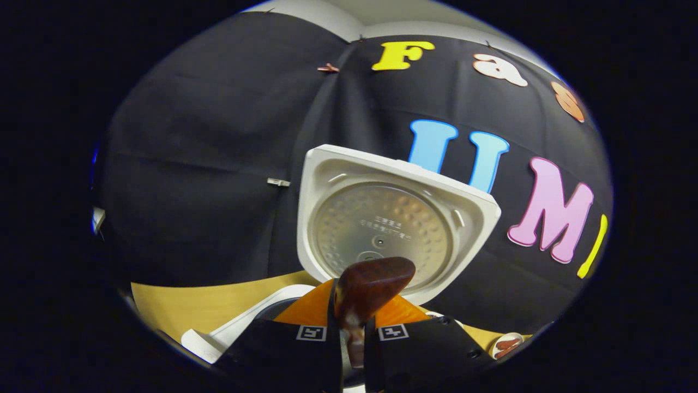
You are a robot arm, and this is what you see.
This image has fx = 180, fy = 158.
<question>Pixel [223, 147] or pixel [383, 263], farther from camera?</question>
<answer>Pixel [223, 147].</answer>
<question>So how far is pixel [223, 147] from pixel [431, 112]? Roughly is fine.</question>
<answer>About 915 mm.</answer>
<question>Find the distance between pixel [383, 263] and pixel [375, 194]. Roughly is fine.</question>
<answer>About 125 mm.</answer>
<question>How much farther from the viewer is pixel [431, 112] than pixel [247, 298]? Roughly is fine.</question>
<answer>About 171 mm.</answer>
